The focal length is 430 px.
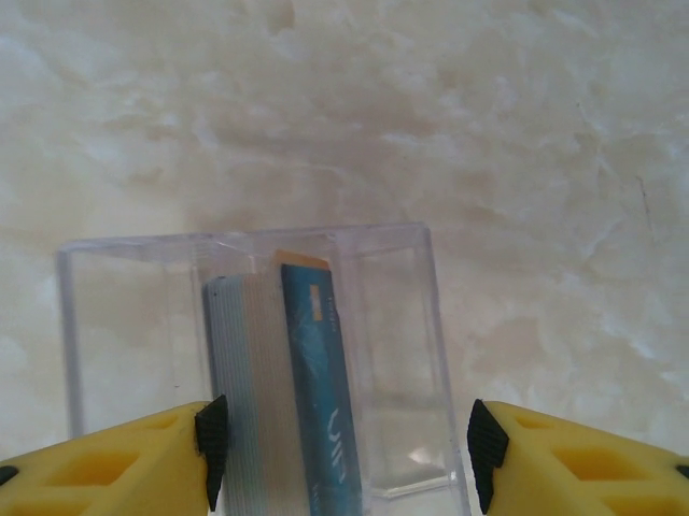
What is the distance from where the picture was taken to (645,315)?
20.6cm

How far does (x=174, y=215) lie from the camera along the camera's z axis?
0.16 metres

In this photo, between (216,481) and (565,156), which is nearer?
(216,481)

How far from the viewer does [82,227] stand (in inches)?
6.11

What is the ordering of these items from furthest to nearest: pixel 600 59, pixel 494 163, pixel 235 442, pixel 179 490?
1. pixel 600 59
2. pixel 494 163
3. pixel 235 442
4. pixel 179 490

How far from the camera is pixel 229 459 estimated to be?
0.321ft

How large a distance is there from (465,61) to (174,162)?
0.460 feet

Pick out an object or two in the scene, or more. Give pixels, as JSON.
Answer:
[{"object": "credit cards", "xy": [317, 387]}]

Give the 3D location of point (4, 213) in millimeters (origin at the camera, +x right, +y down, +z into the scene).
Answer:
(-122, -18, 150)

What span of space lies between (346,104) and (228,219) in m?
0.07

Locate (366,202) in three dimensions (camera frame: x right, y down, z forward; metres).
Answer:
(0.009, -0.026, 0.180)

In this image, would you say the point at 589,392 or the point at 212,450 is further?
the point at 589,392

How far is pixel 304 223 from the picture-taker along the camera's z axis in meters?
0.17

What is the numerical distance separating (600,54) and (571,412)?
7.15 inches

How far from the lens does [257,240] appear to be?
6.63 inches

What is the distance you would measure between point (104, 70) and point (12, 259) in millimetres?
79

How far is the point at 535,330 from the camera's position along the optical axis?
7.54 inches

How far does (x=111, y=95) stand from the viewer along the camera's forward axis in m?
0.16
